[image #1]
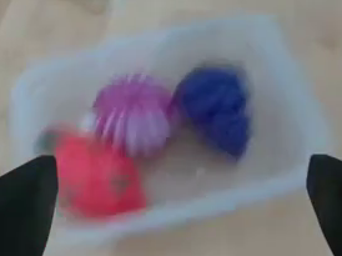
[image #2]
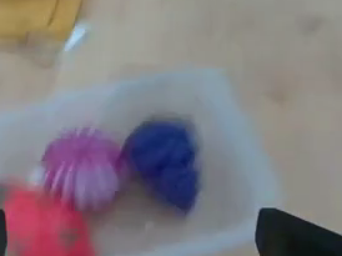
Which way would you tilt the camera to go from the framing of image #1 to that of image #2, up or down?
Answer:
up
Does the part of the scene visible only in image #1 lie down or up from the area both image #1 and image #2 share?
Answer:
down
